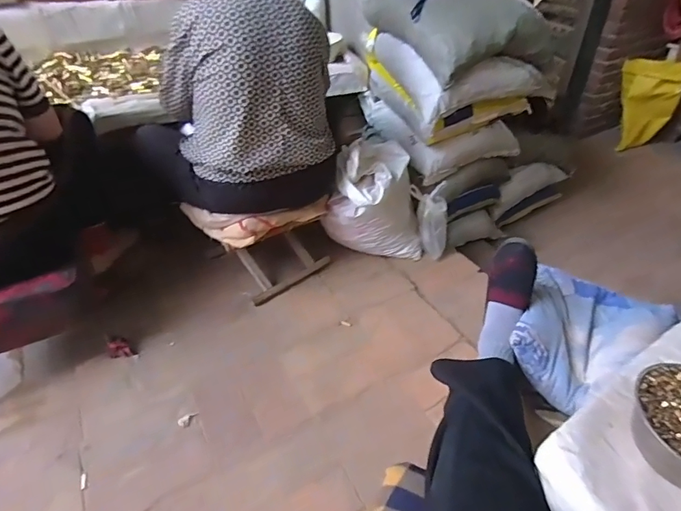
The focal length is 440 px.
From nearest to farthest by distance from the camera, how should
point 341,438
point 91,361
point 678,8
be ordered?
point 341,438, point 91,361, point 678,8

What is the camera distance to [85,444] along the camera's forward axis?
103.8 centimetres

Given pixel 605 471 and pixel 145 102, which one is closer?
pixel 605 471

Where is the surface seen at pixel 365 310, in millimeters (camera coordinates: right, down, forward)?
(79, 162, 1299)

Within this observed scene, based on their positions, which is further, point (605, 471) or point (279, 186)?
point (279, 186)

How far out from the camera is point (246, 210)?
4.056ft

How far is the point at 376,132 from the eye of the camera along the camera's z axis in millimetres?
1642

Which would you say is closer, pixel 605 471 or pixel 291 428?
pixel 605 471

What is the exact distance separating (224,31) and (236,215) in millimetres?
446

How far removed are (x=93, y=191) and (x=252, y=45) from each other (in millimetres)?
673

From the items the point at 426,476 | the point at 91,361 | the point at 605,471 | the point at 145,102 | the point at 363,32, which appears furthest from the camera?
the point at 363,32

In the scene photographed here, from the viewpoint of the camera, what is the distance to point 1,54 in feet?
3.114

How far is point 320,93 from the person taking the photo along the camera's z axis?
110.7cm

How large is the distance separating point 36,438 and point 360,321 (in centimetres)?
80.7

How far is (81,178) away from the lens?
1.290 metres

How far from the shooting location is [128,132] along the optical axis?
1332 millimetres

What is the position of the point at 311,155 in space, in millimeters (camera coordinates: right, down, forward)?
(-70, -259, 1135)

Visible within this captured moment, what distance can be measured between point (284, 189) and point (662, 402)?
3.274ft

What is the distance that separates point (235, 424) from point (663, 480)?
0.836 m

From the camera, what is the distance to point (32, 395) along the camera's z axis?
3.832 feet

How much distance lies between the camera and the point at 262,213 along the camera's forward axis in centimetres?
119.2

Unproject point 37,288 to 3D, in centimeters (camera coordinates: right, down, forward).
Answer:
(-64.4, 7.0, 99.7)

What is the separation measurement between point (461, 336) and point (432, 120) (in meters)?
0.635
